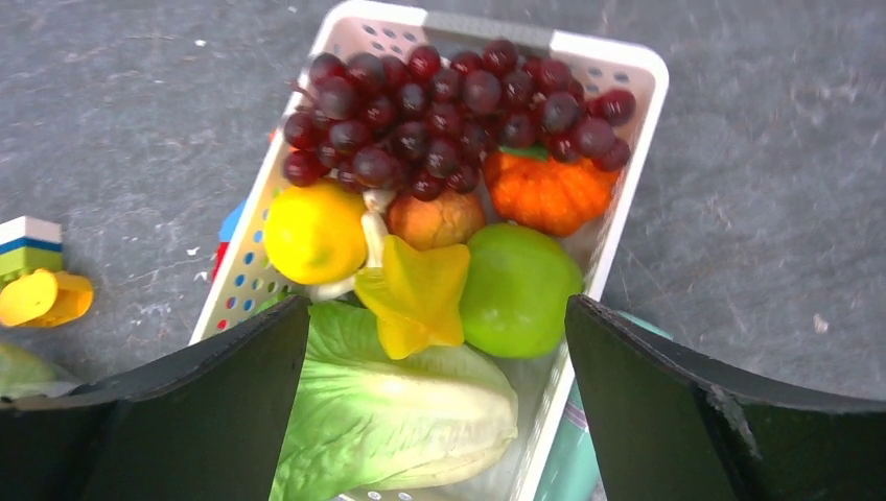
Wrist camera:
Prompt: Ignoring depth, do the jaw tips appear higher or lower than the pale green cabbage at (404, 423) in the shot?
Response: Higher.

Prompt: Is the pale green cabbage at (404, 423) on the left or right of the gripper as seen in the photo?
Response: Left.

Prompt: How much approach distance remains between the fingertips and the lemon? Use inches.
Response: 3.0 inches.

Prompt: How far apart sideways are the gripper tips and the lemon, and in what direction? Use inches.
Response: 2.6 inches left.

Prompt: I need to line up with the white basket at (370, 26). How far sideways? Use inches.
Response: 1.7 inches left.

